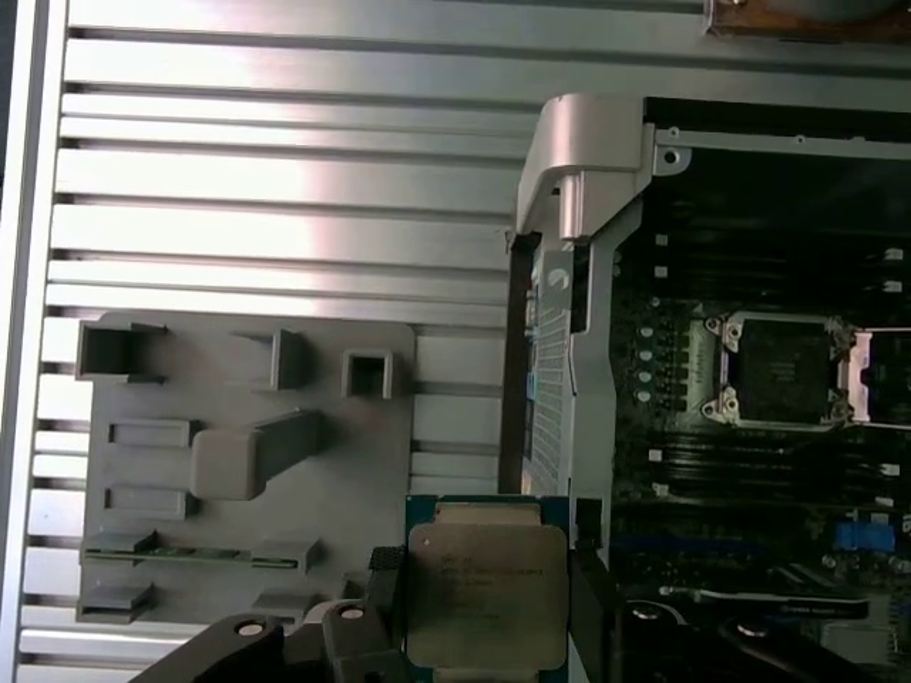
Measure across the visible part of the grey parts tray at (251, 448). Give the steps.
Real size: about 21.7 cm
Edges: (88, 468), (407, 468)
Apparent size = 407 - 88 = 319 px
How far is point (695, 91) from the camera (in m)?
0.396
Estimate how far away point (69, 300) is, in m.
0.394
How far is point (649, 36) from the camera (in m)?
0.398
